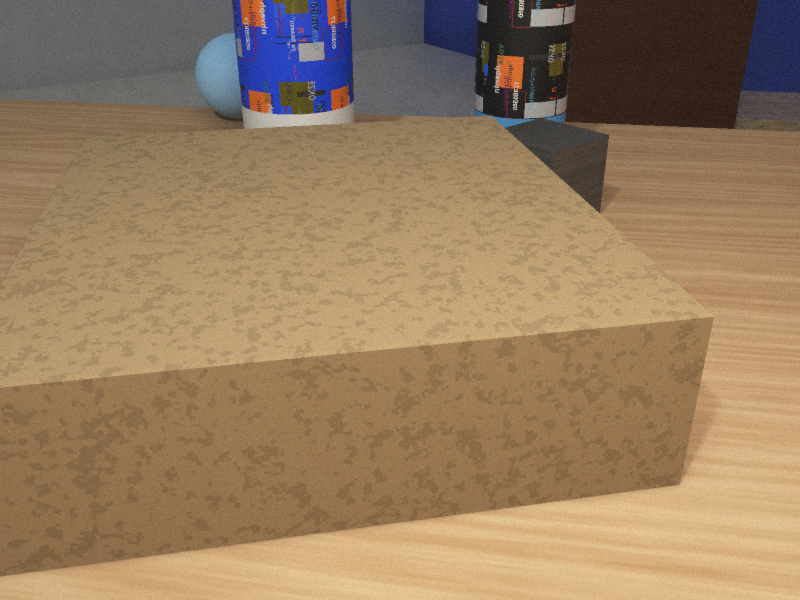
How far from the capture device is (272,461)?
22.2 centimetres

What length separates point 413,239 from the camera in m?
0.275

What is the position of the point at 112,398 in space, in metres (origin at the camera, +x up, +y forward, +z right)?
(-0.025, 0.204, -0.073)

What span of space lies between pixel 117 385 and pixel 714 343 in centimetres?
24.2

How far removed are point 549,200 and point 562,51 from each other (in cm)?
21.7

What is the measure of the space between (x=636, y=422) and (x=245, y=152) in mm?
215

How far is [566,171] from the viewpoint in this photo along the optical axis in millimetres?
424

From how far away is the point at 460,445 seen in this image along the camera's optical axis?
23.2cm

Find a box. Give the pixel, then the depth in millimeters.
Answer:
(325,341), 214 millimeters

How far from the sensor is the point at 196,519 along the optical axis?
22.6 cm

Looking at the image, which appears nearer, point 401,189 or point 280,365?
point 280,365

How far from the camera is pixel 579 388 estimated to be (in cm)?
23.0

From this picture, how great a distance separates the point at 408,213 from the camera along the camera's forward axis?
297 mm

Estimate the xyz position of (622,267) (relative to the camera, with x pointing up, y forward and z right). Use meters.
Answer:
(0.010, 0.254, 0.071)

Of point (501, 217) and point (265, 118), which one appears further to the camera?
point (265, 118)

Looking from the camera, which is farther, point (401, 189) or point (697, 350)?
point (401, 189)

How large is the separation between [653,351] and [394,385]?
75 millimetres

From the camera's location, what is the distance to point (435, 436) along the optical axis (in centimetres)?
22.8
